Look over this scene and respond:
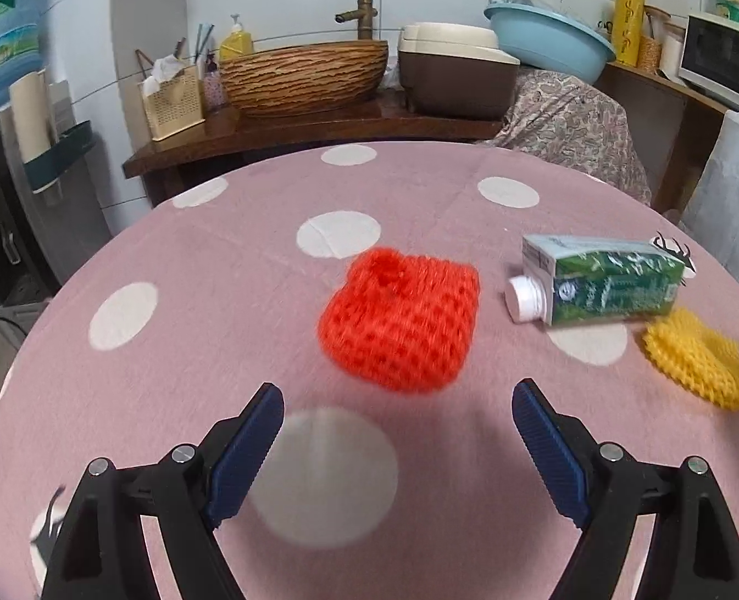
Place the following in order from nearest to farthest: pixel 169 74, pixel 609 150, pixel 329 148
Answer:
1. pixel 329 148
2. pixel 169 74
3. pixel 609 150

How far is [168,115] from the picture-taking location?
0.586m

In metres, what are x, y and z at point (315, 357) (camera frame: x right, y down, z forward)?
(-0.031, 0.032, 0.187)

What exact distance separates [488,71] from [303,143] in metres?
0.355

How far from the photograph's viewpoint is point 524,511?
0.391 ft

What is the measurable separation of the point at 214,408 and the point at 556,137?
720mm

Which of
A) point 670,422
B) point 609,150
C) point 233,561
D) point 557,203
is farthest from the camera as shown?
point 609,150

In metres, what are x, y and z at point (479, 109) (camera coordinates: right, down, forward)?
(0.197, -0.354, 0.529)

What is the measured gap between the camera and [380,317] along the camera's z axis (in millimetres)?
154

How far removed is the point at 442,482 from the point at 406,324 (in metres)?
0.075

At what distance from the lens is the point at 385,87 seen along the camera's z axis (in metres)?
0.713

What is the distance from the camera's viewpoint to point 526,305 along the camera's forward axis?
183mm

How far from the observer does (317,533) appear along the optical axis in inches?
4.68

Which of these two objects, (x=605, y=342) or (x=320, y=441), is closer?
(x=320, y=441)

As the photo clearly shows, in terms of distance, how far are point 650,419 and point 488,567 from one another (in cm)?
12.9

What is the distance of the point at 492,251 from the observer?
0.250 metres

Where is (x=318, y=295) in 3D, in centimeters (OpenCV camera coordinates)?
(-3.3, -0.3, 22.1)

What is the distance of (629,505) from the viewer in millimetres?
46

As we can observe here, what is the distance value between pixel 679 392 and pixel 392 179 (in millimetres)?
329

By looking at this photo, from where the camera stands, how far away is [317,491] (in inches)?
5.25

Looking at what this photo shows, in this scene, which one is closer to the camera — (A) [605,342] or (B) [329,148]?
(A) [605,342]

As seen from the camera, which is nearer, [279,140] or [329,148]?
[329,148]

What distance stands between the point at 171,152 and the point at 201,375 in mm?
586
